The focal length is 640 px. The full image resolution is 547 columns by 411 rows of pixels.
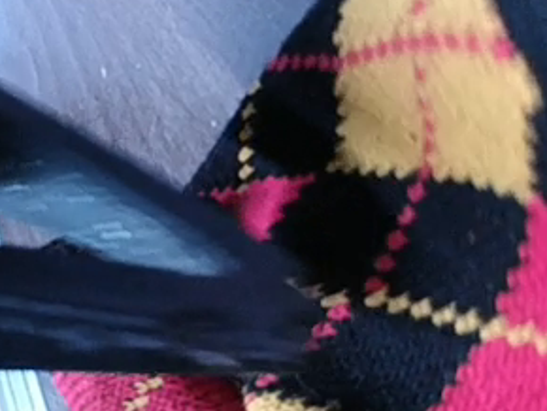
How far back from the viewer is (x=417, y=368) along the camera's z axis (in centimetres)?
6.7

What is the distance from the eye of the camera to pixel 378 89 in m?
0.072

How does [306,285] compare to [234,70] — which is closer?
[306,285]

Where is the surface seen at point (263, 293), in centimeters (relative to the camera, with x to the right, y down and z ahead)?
(-0.1, 1.0, 7.1)

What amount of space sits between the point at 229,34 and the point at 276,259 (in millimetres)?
45

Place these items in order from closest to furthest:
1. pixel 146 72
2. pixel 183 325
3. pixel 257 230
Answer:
pixel 183 325
pixel 257 230
pixel 146 72

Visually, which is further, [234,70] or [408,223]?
[234,70]

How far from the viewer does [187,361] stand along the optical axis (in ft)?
0.212

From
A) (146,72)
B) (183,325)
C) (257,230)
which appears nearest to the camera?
(183,325)

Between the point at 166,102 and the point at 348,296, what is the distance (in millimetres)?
64

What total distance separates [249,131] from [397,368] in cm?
4.1

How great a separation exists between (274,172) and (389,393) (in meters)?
0.034

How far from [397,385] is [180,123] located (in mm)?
69

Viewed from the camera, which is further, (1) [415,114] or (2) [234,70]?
(2) [234,70]

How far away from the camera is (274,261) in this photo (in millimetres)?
77

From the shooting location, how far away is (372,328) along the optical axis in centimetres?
7.2

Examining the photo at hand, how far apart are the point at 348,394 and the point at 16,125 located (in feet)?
0.182

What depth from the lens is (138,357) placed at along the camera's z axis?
0.062 meters

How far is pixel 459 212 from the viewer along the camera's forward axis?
65 millimetres

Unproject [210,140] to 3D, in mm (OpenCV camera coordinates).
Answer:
(-11, -11, 110)

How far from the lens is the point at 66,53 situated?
0.174 metres

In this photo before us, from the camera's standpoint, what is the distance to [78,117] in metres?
0.167

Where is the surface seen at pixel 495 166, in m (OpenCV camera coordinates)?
(0.022, -0.004, 0.062)
